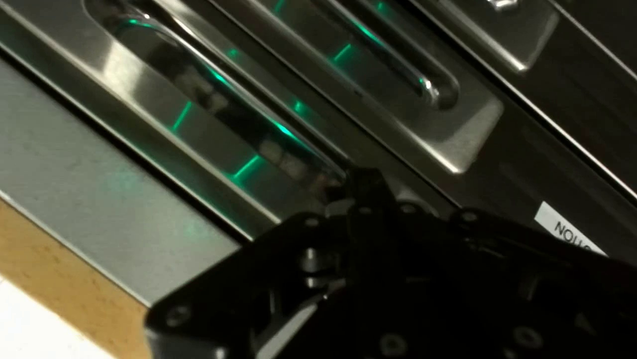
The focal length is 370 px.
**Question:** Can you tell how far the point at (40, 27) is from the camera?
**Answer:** I'd estimate 5.4in.

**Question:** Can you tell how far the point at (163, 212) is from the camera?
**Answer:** I'd estimate 5.5in.

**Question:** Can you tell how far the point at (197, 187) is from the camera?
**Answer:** I'd estimate 5.5in.

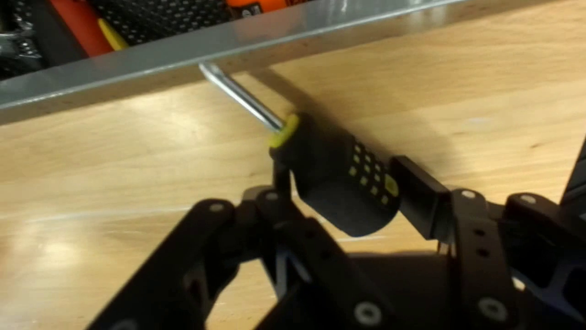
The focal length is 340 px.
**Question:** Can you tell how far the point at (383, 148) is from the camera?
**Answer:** I'd estimate 6.2in.

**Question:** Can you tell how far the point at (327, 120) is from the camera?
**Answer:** I'd estimate 5.8in.

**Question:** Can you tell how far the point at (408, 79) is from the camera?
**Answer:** I'd estimate 5.3in.

